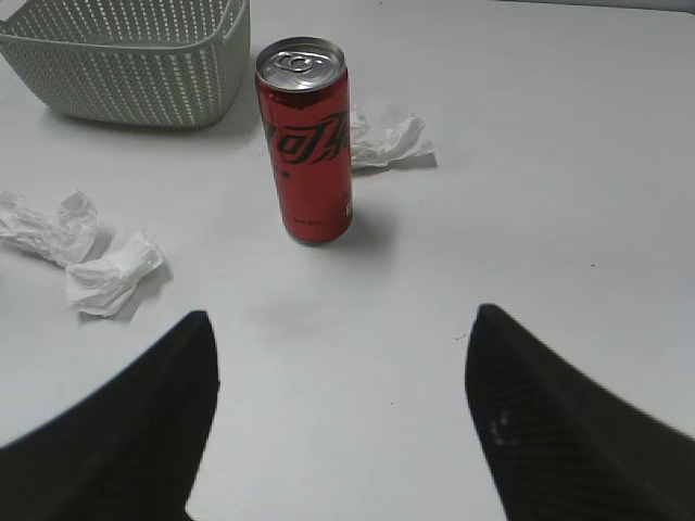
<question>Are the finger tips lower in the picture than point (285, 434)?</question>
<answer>no</answer>
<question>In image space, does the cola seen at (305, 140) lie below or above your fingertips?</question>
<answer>above</answer>
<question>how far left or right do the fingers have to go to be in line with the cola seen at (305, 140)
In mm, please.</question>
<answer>19 millimeters left</answer>
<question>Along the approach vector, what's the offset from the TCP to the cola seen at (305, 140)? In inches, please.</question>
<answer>8.6 inches</answer>
